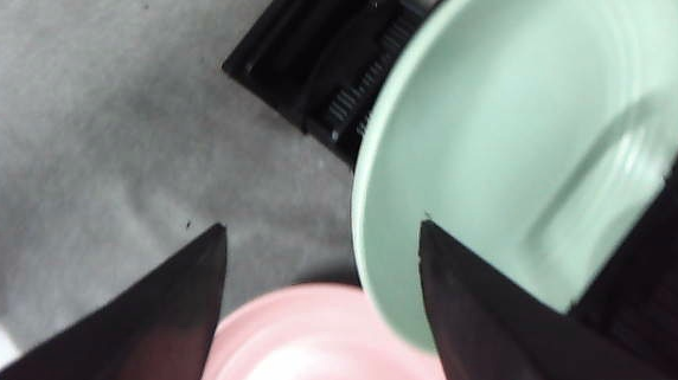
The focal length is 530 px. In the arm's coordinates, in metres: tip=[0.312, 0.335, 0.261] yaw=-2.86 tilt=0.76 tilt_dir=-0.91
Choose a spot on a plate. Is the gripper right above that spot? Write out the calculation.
Plate: pixel (523, 124)
Spot straight below the gripper: (404, 263)
Error right in the image ≈ 0.053 m
Error up in the image ≈ 0.066 m
Image right, in the arm's axes = (cos(yaw), sin(yaw)) = (cos(-2.86), sin(-2.86)) = (-0.961, -0.278)
Image up, in the arm's axes = (-sin(yaw), cos(yaw)) = (0.278, -0.961)
Move = error right × image right + error up × image up = 0.053 × (-0.961, -0.278) + 0.066 × (0.278, -0.961) = (-0.033, -0.078) m
Goal = tip + move = (0.312, 0.335) + (-0.033, -0.078) = (0.279, 0.257) m
Length of the move = √((-0.033)² + (-0.078)²) = 0.085 m
Lined up (within 0.02 m)? 0.085 ≥ 0.02, so no
